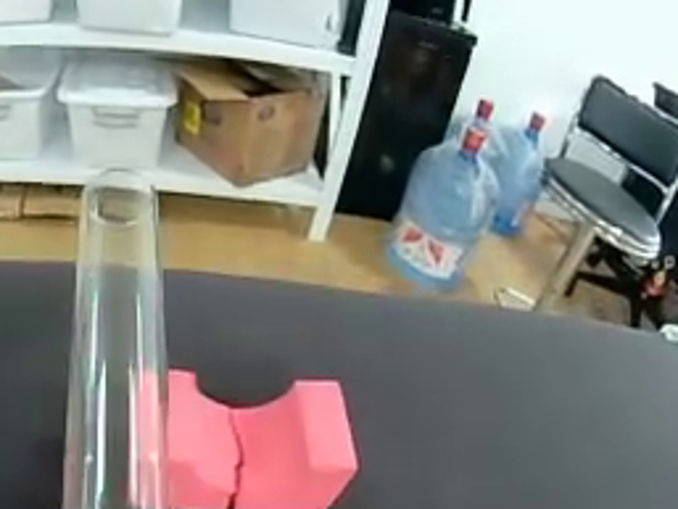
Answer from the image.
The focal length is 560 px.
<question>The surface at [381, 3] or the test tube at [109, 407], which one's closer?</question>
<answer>test tube at [109, 407]</answer>
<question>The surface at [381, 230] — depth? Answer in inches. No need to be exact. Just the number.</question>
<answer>75</answer>
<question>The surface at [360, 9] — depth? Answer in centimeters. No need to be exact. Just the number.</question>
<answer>145</answer>
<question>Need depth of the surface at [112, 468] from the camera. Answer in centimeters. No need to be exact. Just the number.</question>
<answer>9</answer>
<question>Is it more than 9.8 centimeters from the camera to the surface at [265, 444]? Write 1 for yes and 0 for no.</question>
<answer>1</answer>
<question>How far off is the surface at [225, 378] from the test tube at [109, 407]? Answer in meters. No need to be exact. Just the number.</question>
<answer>0.16</answer>
